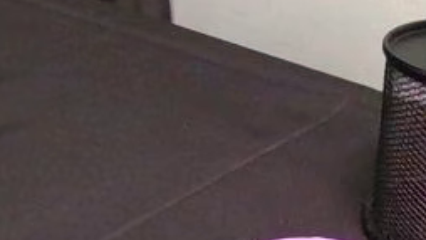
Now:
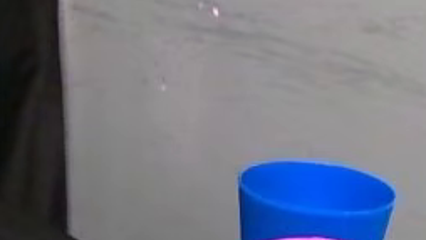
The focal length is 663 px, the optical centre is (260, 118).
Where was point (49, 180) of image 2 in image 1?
[155, 16]
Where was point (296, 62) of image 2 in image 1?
out of view
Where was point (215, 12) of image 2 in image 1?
out of view
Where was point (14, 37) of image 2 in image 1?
out of view
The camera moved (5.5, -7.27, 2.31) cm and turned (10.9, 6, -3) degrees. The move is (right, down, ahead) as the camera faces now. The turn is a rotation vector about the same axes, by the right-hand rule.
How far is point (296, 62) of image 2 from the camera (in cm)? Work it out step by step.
Same point in image 1: out of view, so can't triangulate
Estimated depth ≈ 75.5 cm
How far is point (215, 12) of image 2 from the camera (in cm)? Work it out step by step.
Same point in image 1: out of view, so can't triangulate
Estimated depth ≈ 82.4 cm
